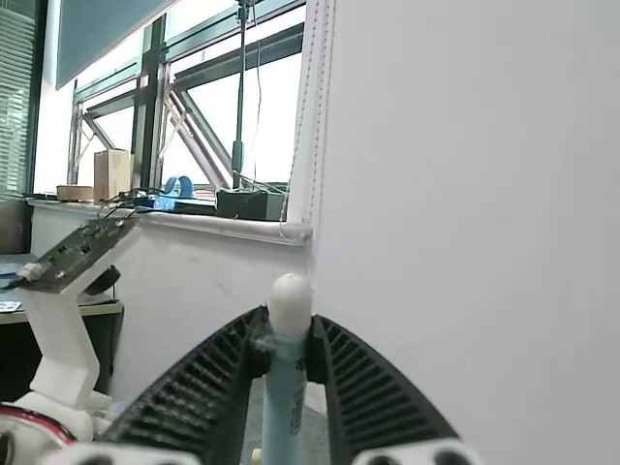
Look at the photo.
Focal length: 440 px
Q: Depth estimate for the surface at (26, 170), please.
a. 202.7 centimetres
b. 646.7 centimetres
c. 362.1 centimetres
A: a.
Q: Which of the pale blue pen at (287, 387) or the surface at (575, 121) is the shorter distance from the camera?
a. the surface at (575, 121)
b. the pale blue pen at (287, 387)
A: b.
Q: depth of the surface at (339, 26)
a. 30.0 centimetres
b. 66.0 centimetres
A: b.
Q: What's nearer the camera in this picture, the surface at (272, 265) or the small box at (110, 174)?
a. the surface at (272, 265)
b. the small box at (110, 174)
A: a.
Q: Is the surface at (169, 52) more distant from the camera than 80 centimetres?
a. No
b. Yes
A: b.
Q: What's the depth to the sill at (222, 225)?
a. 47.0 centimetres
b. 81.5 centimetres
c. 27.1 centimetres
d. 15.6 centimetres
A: b.
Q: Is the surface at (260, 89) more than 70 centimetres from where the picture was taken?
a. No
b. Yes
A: b.
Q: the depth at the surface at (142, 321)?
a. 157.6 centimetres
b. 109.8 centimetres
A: b.
